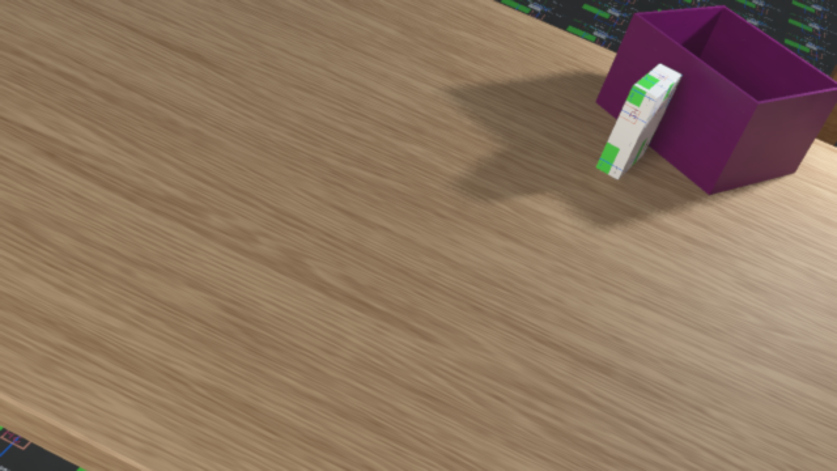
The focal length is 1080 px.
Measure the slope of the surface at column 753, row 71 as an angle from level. 90 deg
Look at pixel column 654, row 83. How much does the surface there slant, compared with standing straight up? 90 deg
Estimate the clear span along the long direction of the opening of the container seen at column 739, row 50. 0.180 m
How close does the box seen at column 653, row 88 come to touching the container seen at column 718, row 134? 0.022 m
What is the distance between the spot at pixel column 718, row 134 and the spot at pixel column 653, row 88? 0.105 m
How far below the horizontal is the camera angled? 35 deg
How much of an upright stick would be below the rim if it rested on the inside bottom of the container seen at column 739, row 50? 0.115 m
